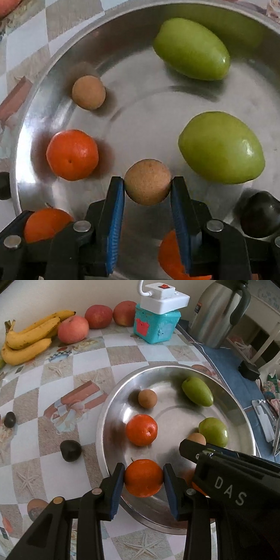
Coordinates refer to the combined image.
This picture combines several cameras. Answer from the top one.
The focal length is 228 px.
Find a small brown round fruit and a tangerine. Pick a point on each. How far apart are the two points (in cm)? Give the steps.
Small brown round fruit: pixel (148, 181), depth ≈ 11.3 cm
Tangerine: pixel (71, 154), depth ≈ 14.6 cm
Offset in the image plane ≈ 5.1 cm
Depth offset = 14.6 - 11.3 = 3.3 cm
Straight-line distance = √(offset in the image plane² + depth offset²) = √(5.1² + 3.3²) = 6.1 cm
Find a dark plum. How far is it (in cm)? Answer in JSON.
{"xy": [262, 215], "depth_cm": 11.0}
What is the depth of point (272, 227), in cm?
10.7
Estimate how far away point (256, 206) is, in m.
0.114
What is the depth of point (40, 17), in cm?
23.1
